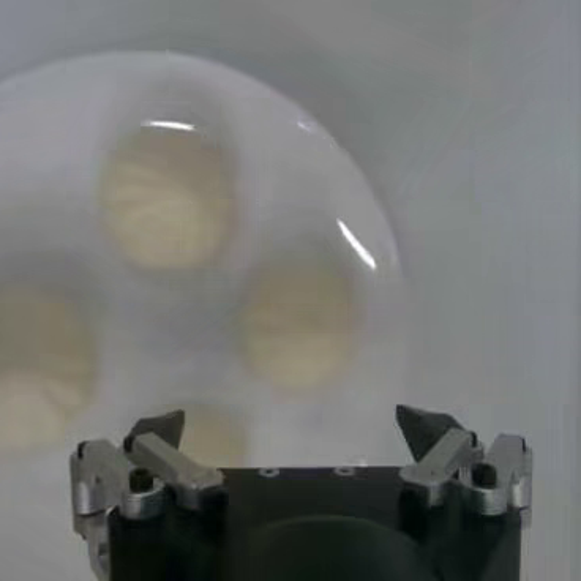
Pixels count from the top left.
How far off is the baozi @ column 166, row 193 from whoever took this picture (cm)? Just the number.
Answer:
30.6
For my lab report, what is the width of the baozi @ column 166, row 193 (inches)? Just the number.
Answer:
3.1
